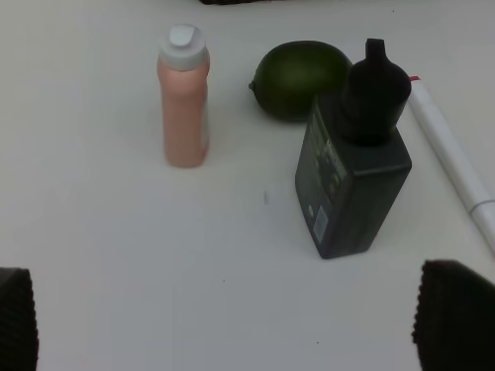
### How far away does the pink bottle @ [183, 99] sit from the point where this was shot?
37.3 centimeters

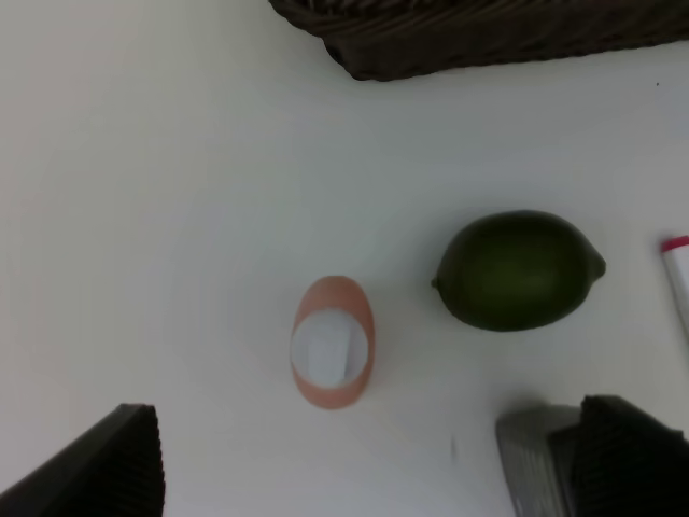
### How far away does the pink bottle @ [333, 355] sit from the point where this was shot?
22.4 centimeters

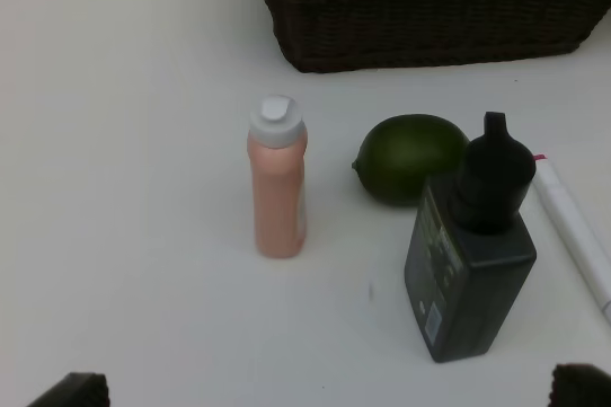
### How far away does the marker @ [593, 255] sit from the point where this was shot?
42.7 centimeters

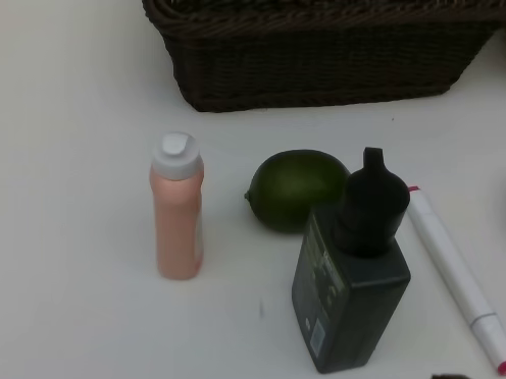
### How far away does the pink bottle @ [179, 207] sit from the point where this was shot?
37.1 centimeters

